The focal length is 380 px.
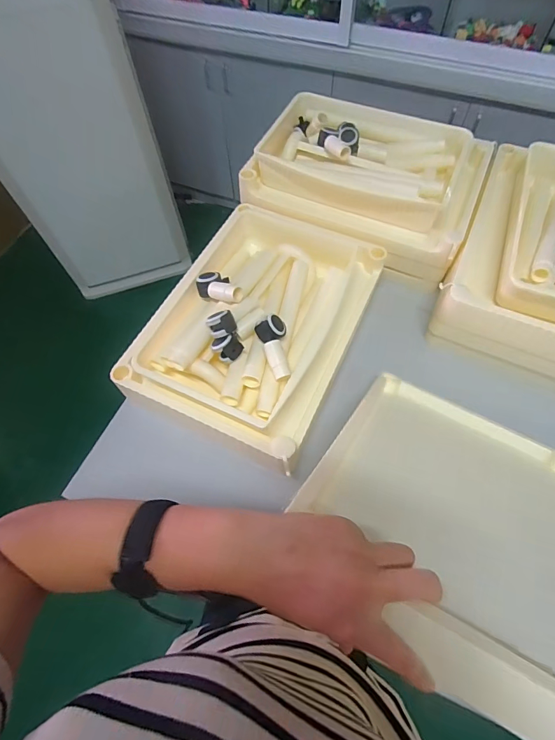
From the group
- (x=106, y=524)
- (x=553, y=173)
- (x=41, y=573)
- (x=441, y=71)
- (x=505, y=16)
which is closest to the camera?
(x=41, y=573)

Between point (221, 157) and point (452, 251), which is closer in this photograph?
point (452, 251)

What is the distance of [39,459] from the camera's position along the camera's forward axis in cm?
175.8

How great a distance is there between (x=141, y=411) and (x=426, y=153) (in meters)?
0.76

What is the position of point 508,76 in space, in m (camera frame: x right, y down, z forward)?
(0.705, -0.893, 1.158)

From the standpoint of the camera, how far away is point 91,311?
168.5 centimetres

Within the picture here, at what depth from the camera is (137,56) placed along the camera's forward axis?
4.508ft

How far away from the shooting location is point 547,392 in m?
0.71

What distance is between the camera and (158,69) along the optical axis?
140.6cm

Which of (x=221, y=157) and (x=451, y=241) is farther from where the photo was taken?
(x=221, y=157)

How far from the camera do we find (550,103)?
116.7cm

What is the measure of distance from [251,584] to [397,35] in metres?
1.60

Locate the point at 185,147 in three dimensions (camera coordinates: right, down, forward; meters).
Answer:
(-0.379, -0.918, 1.568)

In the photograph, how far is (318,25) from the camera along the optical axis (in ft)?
4.16

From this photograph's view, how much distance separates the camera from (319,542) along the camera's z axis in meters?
0.26

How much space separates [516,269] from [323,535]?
0.58m

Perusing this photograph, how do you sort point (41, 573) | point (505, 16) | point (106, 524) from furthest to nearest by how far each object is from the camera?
point (505, 16) → point (106, 524) → point (41, 573)

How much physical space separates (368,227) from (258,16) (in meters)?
1.11

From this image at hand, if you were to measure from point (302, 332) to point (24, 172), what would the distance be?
118.7 cm

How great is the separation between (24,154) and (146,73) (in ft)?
1.85

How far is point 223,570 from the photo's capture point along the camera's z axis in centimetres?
25.3

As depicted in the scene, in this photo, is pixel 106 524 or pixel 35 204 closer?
pixel 106 524

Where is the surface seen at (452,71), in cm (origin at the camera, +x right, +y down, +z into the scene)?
(55.0, -94.2, 119.7)
